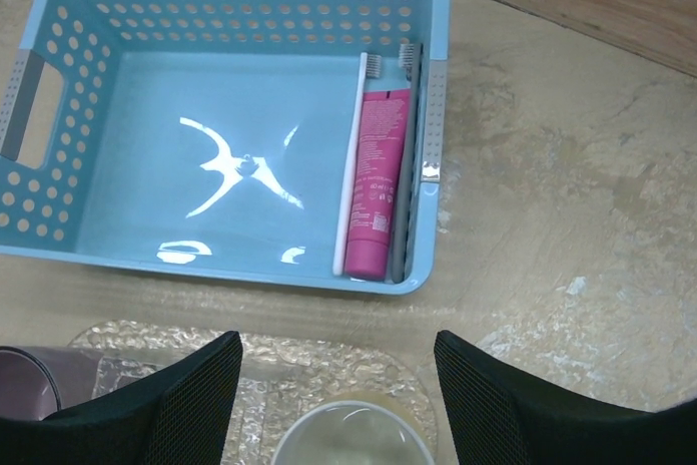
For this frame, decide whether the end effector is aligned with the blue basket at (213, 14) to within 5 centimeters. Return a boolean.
False

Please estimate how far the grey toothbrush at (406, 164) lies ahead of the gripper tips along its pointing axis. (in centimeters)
Still 17.9 centimeters.

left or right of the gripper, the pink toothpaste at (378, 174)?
Right, I think.

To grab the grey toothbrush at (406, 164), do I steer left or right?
The answer is right.

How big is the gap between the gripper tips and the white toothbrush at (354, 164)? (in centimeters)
About 20.2 centimeters from the white toothbrush at (354, 164).

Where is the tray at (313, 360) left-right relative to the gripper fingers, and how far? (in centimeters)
It comes to 1.9 centimeters to the left.

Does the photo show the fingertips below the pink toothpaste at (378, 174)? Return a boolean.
True.

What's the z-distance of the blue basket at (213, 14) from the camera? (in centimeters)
About 33.4 centimeters.

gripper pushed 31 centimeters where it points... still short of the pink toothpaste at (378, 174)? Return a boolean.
False

